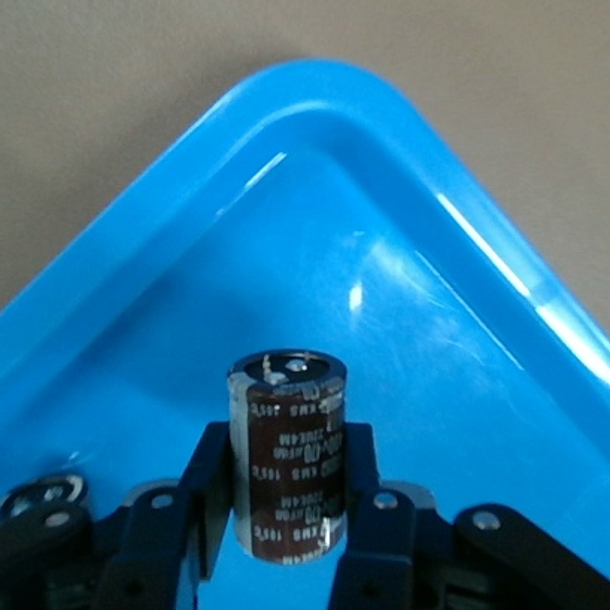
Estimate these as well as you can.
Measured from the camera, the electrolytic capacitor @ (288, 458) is 13 cm away.
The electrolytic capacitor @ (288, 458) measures 3 cm across.
